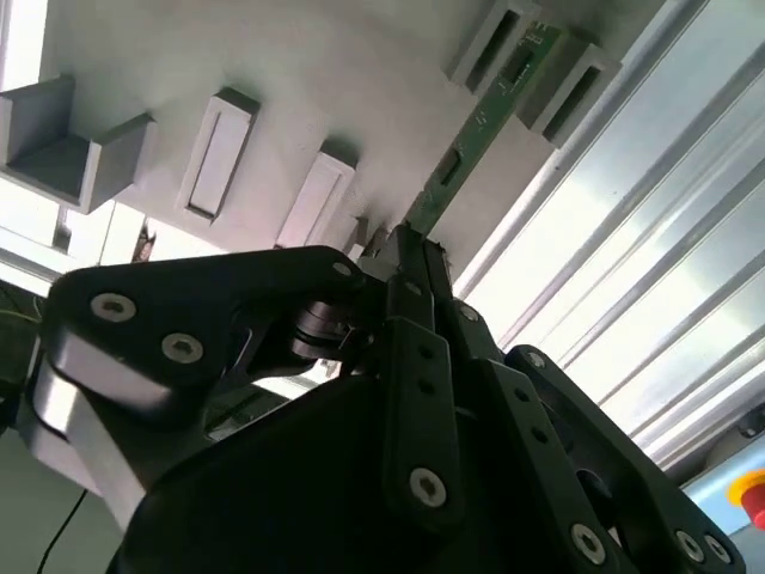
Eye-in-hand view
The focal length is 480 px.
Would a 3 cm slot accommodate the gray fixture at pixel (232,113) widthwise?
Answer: Yes.
